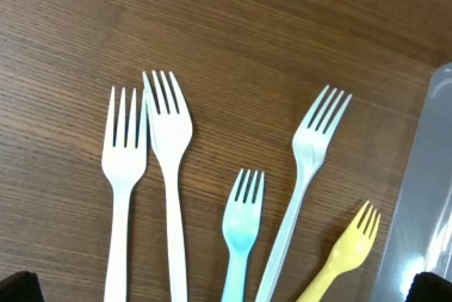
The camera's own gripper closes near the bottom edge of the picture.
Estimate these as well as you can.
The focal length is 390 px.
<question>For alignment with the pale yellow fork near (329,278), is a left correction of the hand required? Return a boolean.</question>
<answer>False</answer>
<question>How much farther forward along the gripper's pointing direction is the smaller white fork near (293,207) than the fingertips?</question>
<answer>154 millimetres.</answer>
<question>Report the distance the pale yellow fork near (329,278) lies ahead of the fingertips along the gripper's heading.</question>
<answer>136 millimetres.</answer>
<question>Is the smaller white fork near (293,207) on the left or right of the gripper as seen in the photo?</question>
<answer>Right.</answer>
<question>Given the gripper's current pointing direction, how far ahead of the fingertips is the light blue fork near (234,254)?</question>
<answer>129 millimetres.</answer>
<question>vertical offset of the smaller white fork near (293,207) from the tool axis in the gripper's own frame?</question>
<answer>79 millimetres down.</answer>
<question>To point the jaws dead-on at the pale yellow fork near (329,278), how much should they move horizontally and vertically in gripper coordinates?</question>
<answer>72 millimetres to the right and 127 millimetres down.</answer>
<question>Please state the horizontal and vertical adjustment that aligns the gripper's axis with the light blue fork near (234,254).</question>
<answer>5 millimetres to the right and 100 millimetres down.</answer>
